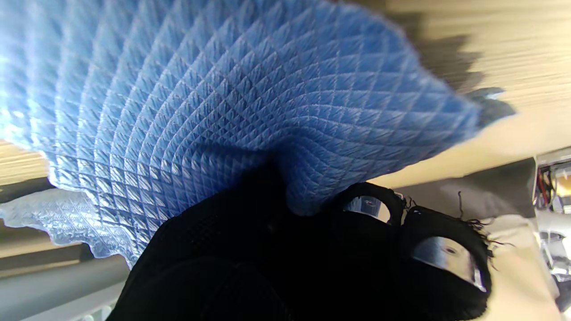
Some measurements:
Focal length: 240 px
(1) What distance separates the surface at (503, 306) from the surface at (510, 269)? In mm, please. Answer in JSON.
Solution: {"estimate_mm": 66}
(2) What depth would a depth sensor at the camera report for the surface at (497, 194)? In mm, please. Answer in JSON.
Solution: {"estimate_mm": 460}
(3) what is distance of the surface at (526, 179) to the camera
In mm, please. Answer in JSON.
Solution: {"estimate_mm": 450}
(4) Tell me the distance from the viewpoint to the surface at (482, 220). In mm, please. Answer in JSON.
Solution: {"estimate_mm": 460}
(5) How far off is the surface at (531, 241) from the surface at (482, 220)? In mm, please. Answer in JSON.
Solution: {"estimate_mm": 83}
